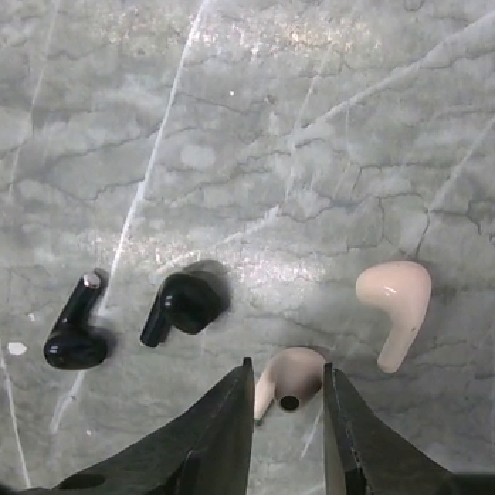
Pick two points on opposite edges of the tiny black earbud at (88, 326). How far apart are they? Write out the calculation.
Physical size ≈ 1.5 cm
Endpoints: (61, 312), (106, 336)
Apparent size = √((106 - 61)² + (336 - 312)²) = 51 px
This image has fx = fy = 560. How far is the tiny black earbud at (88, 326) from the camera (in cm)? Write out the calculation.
Distance = focal length × physical size / apparent size = 560 × 1.5 / 51 = 16.5 cm
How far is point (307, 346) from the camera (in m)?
0.159
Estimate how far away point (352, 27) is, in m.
0.130
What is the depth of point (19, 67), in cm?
15.7
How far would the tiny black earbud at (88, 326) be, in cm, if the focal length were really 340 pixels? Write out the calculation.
Distance = focal length × physical size / apparent size = 340 × 1.5 / 51 = 10.0 cm
